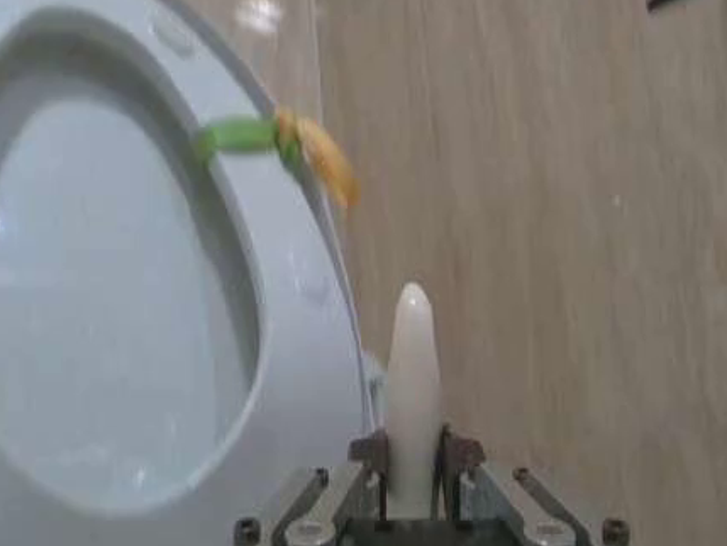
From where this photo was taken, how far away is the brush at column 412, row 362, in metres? 0.210
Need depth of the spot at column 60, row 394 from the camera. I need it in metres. 0.383
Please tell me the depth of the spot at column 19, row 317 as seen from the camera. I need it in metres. 0.384
